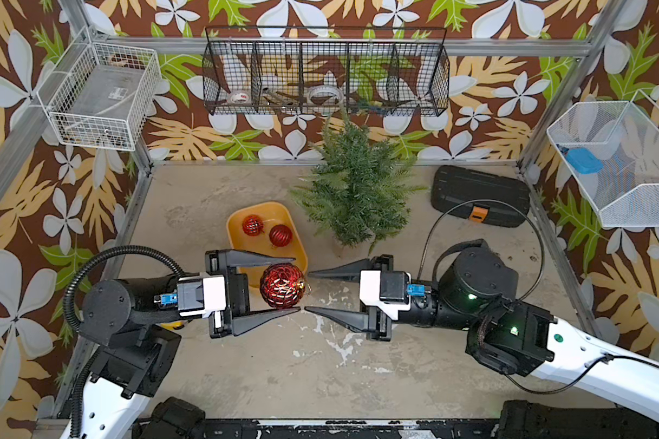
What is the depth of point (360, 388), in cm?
82.7
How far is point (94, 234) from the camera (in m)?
0.997
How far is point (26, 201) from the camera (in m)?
0.754
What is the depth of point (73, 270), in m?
0.906
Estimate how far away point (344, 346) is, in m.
0.878
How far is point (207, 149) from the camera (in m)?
1.232
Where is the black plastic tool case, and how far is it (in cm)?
(453, 188), 110.1 cm
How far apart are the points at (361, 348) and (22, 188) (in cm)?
74.9
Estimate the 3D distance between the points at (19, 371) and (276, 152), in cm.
80.8
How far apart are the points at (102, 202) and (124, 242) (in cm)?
13.5
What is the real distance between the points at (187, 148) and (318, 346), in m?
0.724
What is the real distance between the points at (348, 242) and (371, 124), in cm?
45.5
